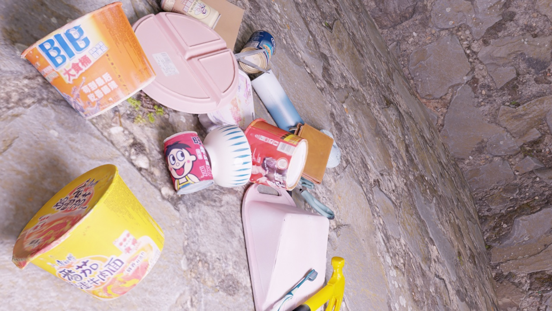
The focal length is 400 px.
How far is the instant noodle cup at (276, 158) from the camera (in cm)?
79.9
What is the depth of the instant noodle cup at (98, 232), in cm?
46.9
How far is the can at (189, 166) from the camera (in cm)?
67.3
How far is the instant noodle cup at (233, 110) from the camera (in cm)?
83.0
